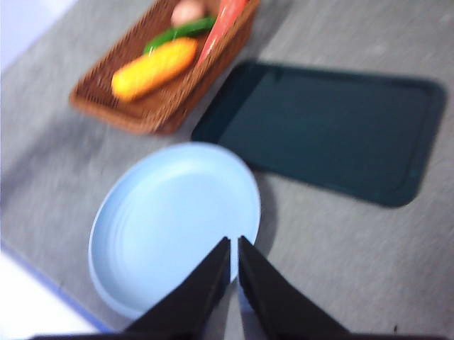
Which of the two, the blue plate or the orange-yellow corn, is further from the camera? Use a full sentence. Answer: Of the blue plate and the orange-yellow corn, the more distant from the viewpoint is the orange-yellow corn.
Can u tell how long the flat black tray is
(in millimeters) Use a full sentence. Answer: The longest side of the flat black tray is approximately 267 mm.
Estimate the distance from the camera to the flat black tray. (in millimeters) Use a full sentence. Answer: The distance between the lens and the flat black tray is 355 mm.
